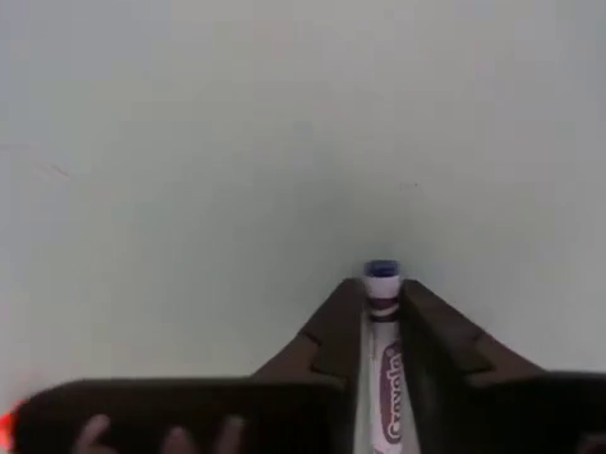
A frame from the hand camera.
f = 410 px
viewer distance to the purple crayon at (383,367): 9.6 centimeters
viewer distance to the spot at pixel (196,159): 10.2 centimeters
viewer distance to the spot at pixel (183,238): 10.3 centimeters
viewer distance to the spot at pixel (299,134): 9.9 centimeters
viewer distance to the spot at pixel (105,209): 10.4 centimeters
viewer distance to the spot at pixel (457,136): 9.6 centimeters
